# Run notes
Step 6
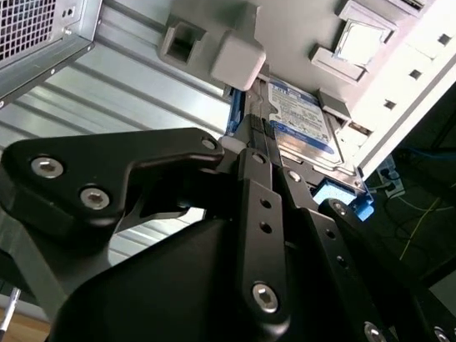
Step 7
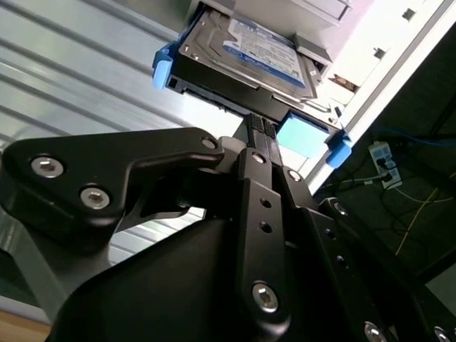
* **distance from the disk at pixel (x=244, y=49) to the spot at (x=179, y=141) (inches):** 5.1
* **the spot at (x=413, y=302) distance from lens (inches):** 3.4
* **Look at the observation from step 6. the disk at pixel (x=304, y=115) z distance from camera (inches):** 11.4
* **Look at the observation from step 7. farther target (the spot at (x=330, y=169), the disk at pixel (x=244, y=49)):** spot at (x=330, y=169)
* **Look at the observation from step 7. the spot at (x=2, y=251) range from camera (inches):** 3.1
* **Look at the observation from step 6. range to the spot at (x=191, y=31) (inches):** 12.4
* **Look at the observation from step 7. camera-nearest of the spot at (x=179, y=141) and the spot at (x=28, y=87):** spot at (x=179, y=141)
